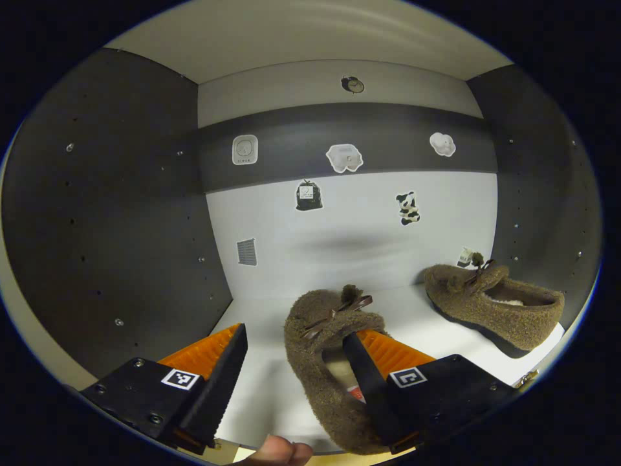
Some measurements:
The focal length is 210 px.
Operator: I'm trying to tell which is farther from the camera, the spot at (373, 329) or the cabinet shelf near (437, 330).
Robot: the cabinet shelf near (437, 330)
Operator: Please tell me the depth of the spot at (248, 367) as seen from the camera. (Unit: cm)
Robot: roughly 17.2 centimetres
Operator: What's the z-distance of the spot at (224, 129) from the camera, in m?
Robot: roughly 0.232 metres
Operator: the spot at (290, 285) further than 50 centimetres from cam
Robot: no
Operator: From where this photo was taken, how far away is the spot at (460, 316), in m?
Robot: roughly 0.176 metres
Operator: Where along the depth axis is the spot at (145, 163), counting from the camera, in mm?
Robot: roughly 145 millimetres
